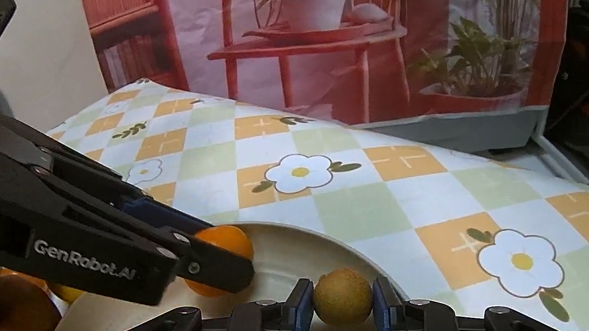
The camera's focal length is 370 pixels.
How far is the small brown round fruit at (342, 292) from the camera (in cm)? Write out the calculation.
True size ≈ 2.2 cm
Opposite edges: (342, 268), (342, 327)
Size in the image = 327 − 268 = 59 px
Distance = focal length × true size ÷ size in the image = 370 × 2.2 ÷ 59 = 13.8 cm
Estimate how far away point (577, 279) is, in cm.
18.7
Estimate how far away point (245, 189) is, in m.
0.280
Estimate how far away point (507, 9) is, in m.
0.791
